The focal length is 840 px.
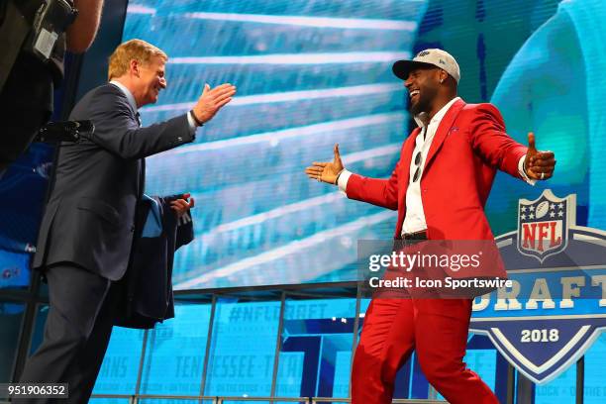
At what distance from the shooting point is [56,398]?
2.37 metres

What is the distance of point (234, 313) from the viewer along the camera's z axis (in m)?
5.45

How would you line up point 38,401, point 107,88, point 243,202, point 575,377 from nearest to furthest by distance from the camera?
point 38,401
point 107,88
point 575,377
point 243,202

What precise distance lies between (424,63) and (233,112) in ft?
9.70

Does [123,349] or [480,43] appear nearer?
[480,43]

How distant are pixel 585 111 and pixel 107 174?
8.45ft

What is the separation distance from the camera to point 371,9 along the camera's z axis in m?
5.29

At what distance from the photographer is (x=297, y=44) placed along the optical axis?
559 centimetres

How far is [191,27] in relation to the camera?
20.7ft

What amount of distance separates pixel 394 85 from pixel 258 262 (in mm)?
1376

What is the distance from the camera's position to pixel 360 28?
209 inches

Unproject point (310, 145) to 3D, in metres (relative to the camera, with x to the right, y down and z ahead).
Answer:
(0.05, -0.36, 5.27)

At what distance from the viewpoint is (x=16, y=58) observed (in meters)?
1.45

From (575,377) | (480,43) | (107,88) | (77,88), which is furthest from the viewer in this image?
(77,88)

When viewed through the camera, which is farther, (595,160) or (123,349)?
(123,349)

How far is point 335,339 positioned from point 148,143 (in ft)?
8.53

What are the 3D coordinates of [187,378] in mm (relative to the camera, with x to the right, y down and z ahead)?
(-751, 1151, 5500)

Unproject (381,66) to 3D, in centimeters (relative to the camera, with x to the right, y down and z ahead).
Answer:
(47, -81, 509)

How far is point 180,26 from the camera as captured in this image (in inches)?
251

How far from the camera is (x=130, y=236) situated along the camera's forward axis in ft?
8.86

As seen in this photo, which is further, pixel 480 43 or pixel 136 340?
pixel 136 340

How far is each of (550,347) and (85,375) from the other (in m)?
2.21

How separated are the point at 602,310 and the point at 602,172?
0.71 m
